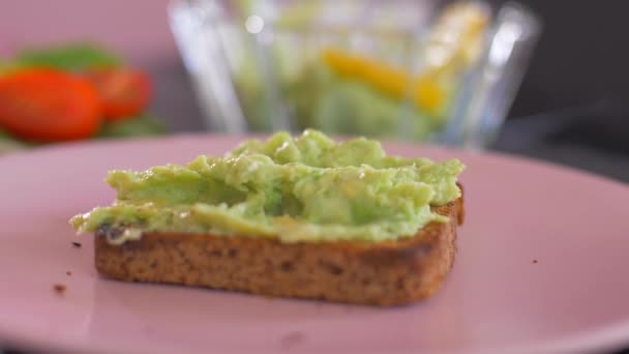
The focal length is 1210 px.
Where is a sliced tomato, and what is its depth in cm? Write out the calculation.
Pixel: (121, 90)
Opposite edges: (87, 70), (146, 106)
Size in pixels = √((146 - 87)² + (106 - 70)²) = 69 px
Actual size ≈ 2.9 cm
Distance from the camera = focal length × actual size / size in pixels = 1210 × 2.9 / 69 = 50.9 cm
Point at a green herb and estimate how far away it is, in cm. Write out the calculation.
Pixel: (68, 57)
Opposite edges: (16, 57), (121, 60)
Size in pixels = √((121 - 16)² + (60 - 57)²) = 105 px
Actual size ≈ 4.8 cm
Distance from the camera = focal length × actual size / size in pixels = 1210 × 4.8 / 105 = 55.3 cm
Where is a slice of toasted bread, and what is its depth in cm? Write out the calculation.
Pixel: (291, 265)
Opposite edges: (95, 262), (452, 262)
Size in pixels = 452 - 95 = 357 px
Actual size ≈ 9.4 cm
Distance from the camera = focal length × actual size / size in pixels = 1210 × 9.4 / 357 = 31.9 cm
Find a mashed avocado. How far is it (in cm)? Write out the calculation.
Pixel: (285, 193)
Opposite edges: (70, 220), (455, 183)
Size in pixels = √((455 - 70)² + (220 - 183)²) = 387 px
Actual size ≈ 10.3 cm
Distance from the camera = focal length × actual size / size in pixels = 1210 × 10.3 / 387 = 32.2 cm
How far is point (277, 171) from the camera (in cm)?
32.4
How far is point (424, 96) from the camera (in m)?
0.489
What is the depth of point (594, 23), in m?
0.738
